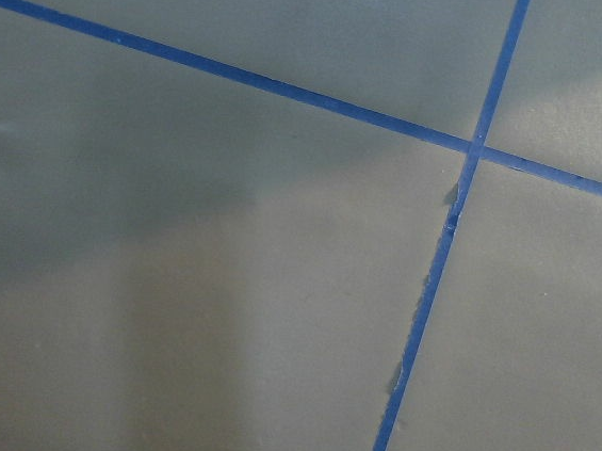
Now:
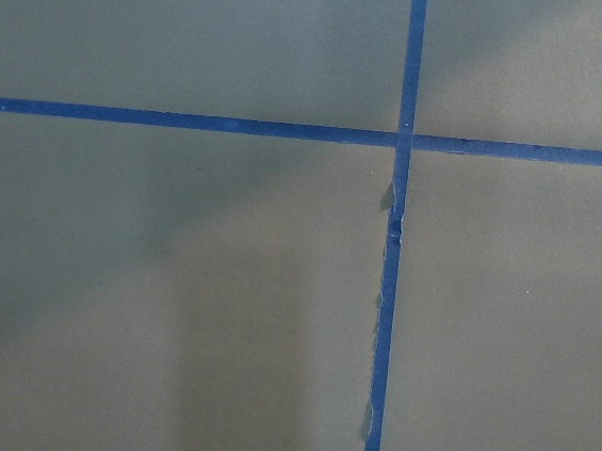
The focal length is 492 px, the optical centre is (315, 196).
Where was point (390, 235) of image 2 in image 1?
[447, 226]
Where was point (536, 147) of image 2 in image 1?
[578, 177]
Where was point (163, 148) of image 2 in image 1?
[265, 111]
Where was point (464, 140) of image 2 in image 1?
[523, 159]
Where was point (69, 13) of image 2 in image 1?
out of view
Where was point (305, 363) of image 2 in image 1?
[353, 321]
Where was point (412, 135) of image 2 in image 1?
[483, 147]
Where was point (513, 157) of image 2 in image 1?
[558, 181]
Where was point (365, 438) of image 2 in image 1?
[391, 392]
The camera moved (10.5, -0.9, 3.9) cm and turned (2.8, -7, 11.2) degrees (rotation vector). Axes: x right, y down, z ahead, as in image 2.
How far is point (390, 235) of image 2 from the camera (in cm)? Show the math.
Match in image 1: (447, 226)
Lens distortion: small
With the camera's turn undone = (447, 226) rotated by (-2.8, 7, -11.2) degrees = (520, 218)
Parallax in x = 520 - 390 = 130 px
Pixels from centre = 520 - 315 = 205 px
Depth = (focal length * move right - pixels from centre * move ahead) / parallax = (492 * 10.5 - 205 * 3.9) / 130 = (5166 - 799.5) / 130 = 4366.5 / 130 = 33.6 cm
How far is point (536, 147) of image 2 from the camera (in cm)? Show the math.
Match in image 1: (578, 177)
Lens distortion: small
With the camera's turn undone = (578, 177) rotated by (-2.8, 7, -11.2) degrees = (652, 140)
Parallax in x = 652 - 536 = 116 px
Pixels from centre = 652 - 315 = 337 px
Depth = (focal length * move right - pixels from centre * move ahead) / parallax = (492 * 10.5 - 337 * 3.9) / 116 = (5166 - 1314.3) / 116 = 3851.7 / 116 = 33.2 cm
